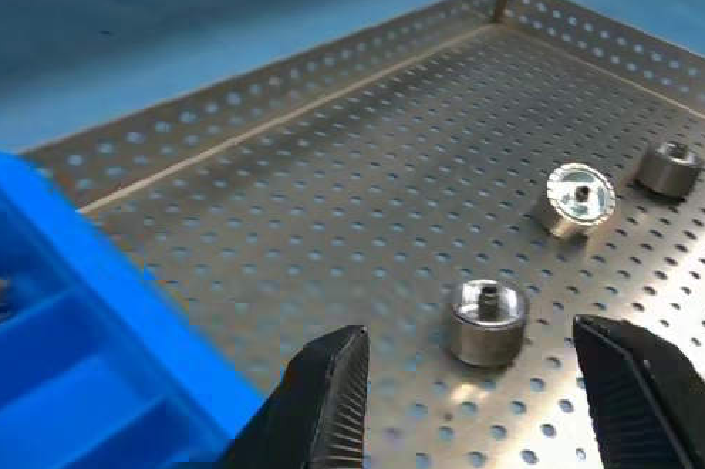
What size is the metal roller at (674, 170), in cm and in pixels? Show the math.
Actual size ≈ 3.7 cm
Edges: (644, 155), (696, 181)
Size in the image = √((696 − 644)² + (181 − 155)²) = 58 px
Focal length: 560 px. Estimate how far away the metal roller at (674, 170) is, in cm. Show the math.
Distance from the camera = focal length × actual size / size in the image = 560 × 3.7 / 58 = 35.7 cm
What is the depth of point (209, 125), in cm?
33.2
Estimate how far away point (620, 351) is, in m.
0.08
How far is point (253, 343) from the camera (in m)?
0.24
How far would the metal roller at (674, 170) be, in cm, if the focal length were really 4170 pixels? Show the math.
Distance from the camera = focal length × actual size / size in the image = 4170 × 3.7 / 58 = 266.0 cm
